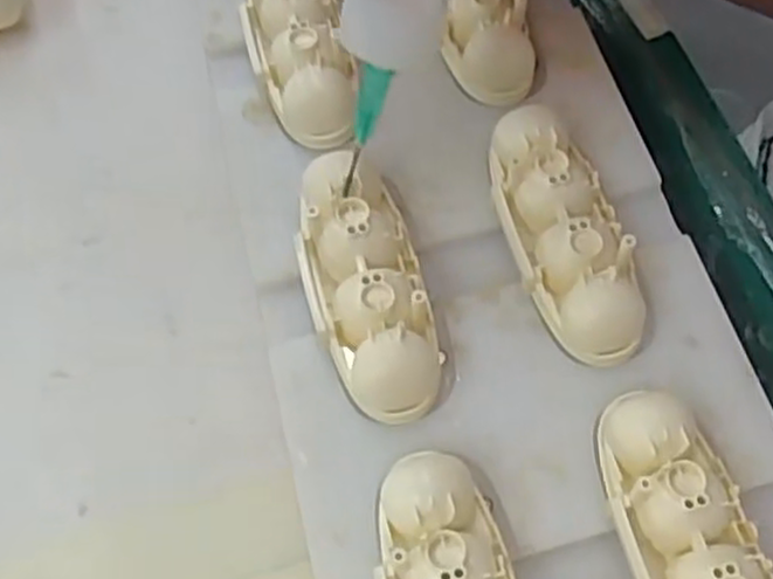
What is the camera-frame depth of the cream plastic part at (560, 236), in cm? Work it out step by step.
Edge pixels: (502, 115), (632, 356)
Real span across the view ≈ 6.2 cm
Span in pixels = sqrt((632 - 502)^2 + (356 - 115)^2) = 274 px
Focal length ≈ 860 px
Depth = focal length * real span / span in pixels = 860 * 6.2 / 274 = 19.5 cm
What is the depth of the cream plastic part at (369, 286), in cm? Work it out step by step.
Edge pixels: (323, 153), (402, 424)
Real span across the view ≈ 6.2 cm
Span in pixels = sqrt((402 - 323)^2 + (424 - 153)^2) = 282 px
Depth = focal length * real span / span in pixels = 860 * 6.2 / 282 = 18.9 cm
